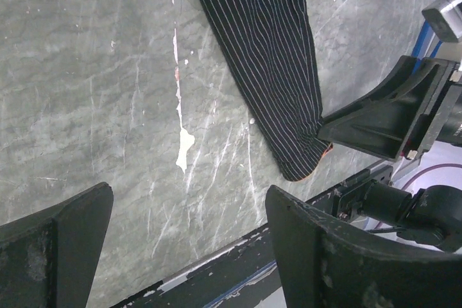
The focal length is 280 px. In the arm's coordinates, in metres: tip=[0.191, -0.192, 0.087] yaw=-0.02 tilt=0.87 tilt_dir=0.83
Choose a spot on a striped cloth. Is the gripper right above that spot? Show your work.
Striped cloth: pixel (260, 27)
Going straight down, the gripper lands at: (127, 156)
Offset right in the picture ≈ 0.129 m
Offset up in the picture ≈ 0.102 m
Picture right, in the arm's axes = (cos(yaw), sin(yaw)) = (cos(-0.02), sin(-0.02)) = (1.000, -0.020)
Picture up, in the arm's axes = (-sin(yaw), cos(yaw)) = (0.020, 1.000)
Move = offset right · picture right + offset up · picture up = 0.129 · (1.000, -0.020) + 0.102 · (0.020, 1.000) = (0.131, 0.099) m
Target = tip + move = (0.191, -0.192) + (0.131, 0.099) = (0.322, -0.093) m
Distance to move = √(0.131² + 0.099²) = 0.164 m
Lined up (within 0.02 m)? 0.164 ≥ 0.02, so no
